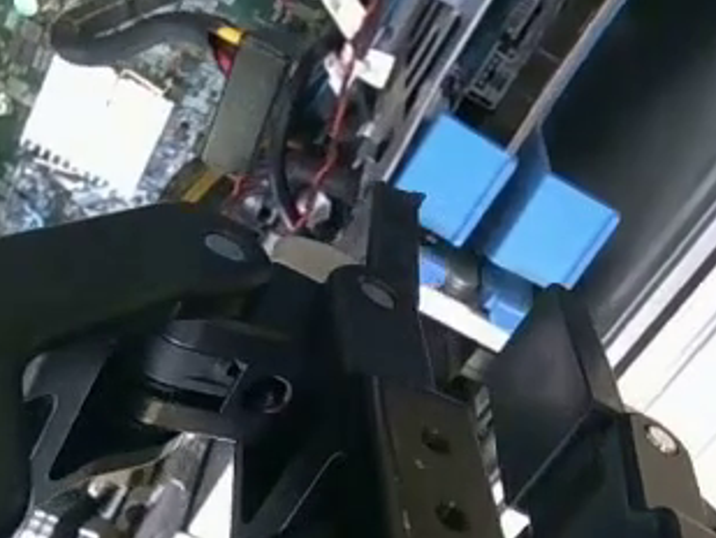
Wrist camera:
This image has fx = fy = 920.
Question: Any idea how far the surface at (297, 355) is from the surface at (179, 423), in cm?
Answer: The direct distance between the surface at (297, 355) and the surface at (179, 423) works out to 1.5 cm.

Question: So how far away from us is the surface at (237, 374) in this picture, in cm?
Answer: Seen from the camera, the surface at (237, 374) lies at a depth of 10.6 cm.

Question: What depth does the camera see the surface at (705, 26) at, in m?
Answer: Along the camera's viewing axis, the surface at (705, 26) is 0.262 m out.

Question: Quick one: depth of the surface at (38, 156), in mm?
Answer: The distance from the camera to the surface at (38, 156) is 364 mm.

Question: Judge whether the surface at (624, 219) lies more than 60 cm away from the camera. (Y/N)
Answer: N.

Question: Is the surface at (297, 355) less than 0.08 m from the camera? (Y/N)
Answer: N.

